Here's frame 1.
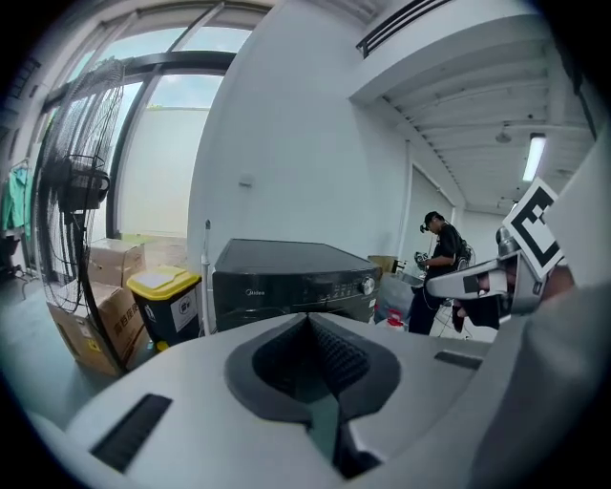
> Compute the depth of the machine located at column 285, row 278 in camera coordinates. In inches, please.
14.3
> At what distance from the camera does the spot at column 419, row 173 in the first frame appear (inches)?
74.6
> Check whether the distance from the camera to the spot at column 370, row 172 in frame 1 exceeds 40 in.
yes
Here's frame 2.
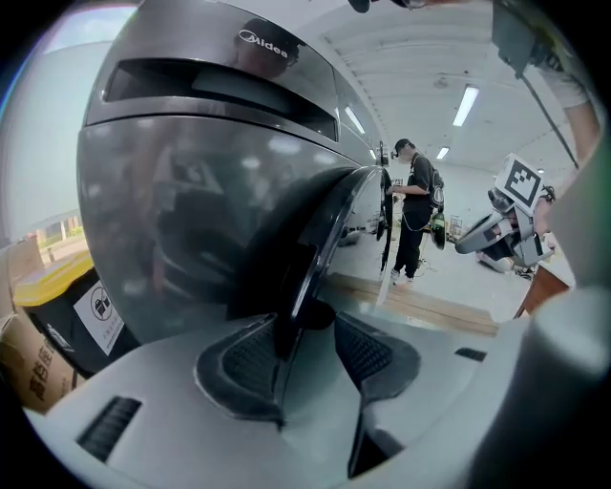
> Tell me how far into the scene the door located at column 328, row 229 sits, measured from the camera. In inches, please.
3.8
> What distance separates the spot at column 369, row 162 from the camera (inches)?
8.8
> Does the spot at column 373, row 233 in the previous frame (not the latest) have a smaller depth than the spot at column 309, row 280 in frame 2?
no
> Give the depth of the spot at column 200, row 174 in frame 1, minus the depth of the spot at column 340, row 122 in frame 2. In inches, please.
25.8
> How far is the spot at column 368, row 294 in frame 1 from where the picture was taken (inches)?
20.2
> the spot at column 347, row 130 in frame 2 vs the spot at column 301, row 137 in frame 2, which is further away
spot at column 347, row 130 in frame 2
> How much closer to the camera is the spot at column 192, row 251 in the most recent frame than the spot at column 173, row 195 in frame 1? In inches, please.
34.5
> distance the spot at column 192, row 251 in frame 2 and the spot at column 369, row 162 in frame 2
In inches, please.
10.9
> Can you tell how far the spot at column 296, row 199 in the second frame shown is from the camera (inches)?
4.6
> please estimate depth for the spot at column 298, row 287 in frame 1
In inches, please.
14.9
